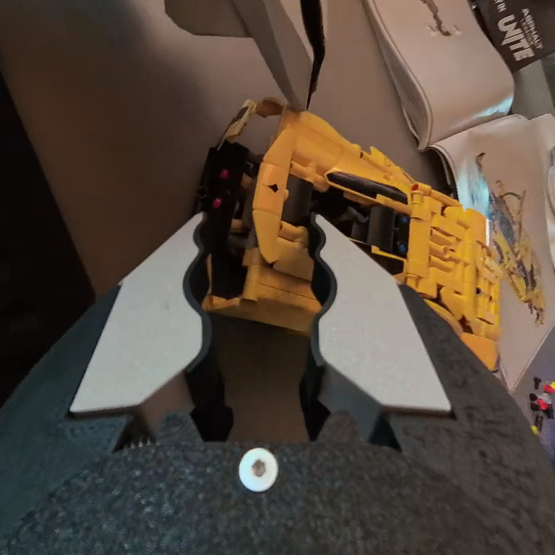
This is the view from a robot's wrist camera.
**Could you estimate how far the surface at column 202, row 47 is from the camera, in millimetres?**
184 mm.

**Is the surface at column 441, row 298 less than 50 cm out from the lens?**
yep

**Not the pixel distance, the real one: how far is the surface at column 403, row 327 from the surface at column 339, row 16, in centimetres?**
That's roughly 29 cm.

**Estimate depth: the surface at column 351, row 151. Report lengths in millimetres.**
It's about 178 mm away.

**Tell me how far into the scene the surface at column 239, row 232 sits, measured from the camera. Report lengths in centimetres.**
16 cm from the camera.

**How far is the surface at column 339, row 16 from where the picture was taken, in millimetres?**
Close to 252 mm.

